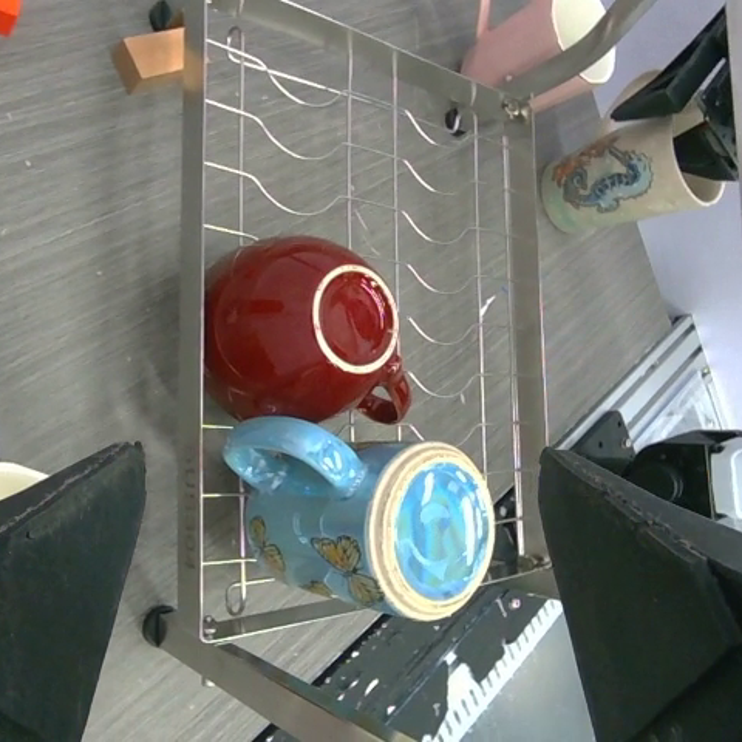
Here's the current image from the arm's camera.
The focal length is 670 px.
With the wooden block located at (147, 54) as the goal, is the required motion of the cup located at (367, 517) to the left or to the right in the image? Left.
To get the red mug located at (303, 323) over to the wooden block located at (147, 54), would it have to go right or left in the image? Left.
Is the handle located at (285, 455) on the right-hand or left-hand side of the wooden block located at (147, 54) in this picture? Right.
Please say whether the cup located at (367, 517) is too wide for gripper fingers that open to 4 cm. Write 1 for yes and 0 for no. 1
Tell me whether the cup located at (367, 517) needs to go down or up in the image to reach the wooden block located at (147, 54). Up.
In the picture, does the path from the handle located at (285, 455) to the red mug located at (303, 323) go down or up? Up.
